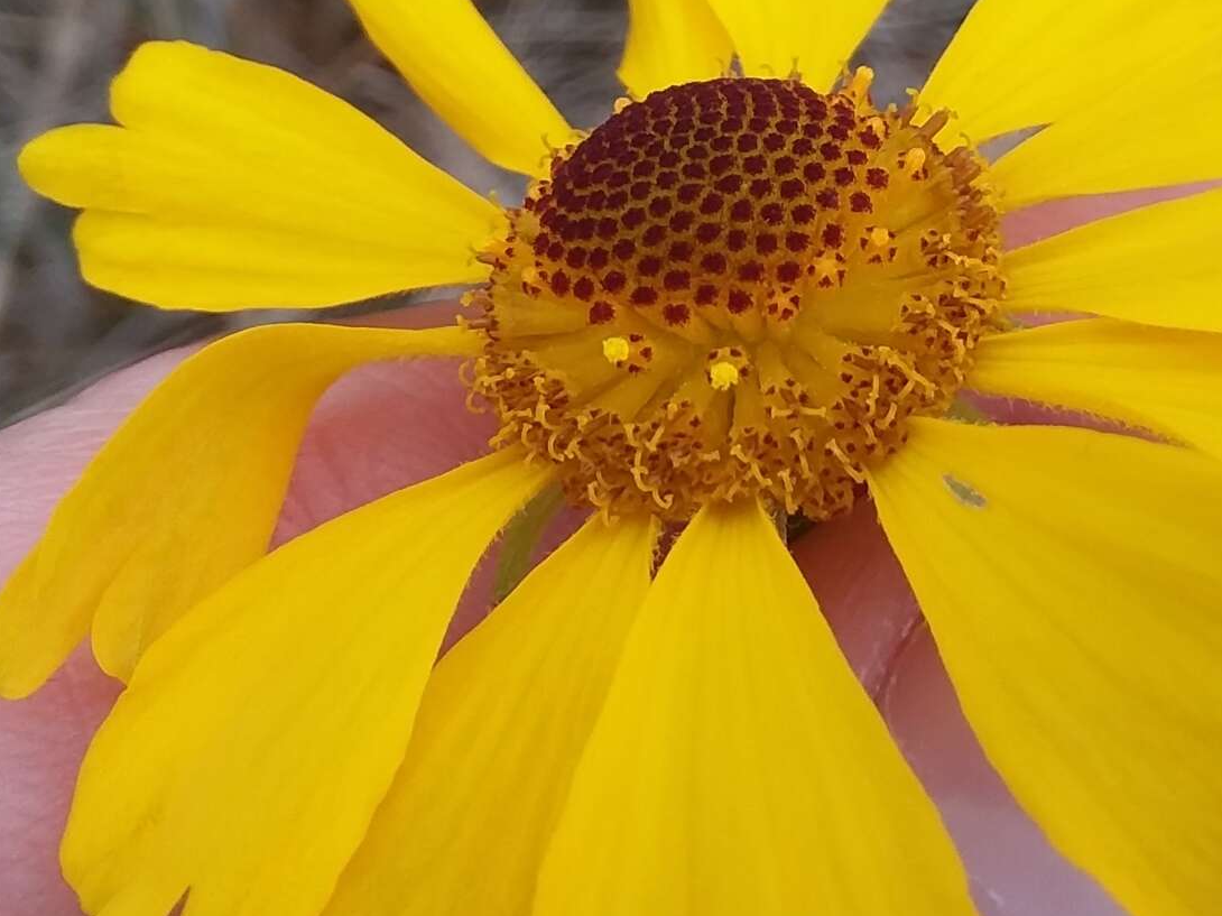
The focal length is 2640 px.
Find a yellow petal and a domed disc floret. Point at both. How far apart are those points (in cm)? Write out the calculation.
Yellow petal: pixel (742, 915), depth ≈ 7.2 cm
Domed disc floret: pixel (736, 295), depth ≈ 8.3 cm
Difference across the image ≈ 1.6 cm
Depth difference = 8.3 − 7.2 = 1.1 cm
Total distance = √(difference across the image² + depth difference²) = √(1.6² + 1.1²) = 1.9 cm
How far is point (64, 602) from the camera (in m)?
0.08
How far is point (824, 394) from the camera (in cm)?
8.2
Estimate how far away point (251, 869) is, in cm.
7.5
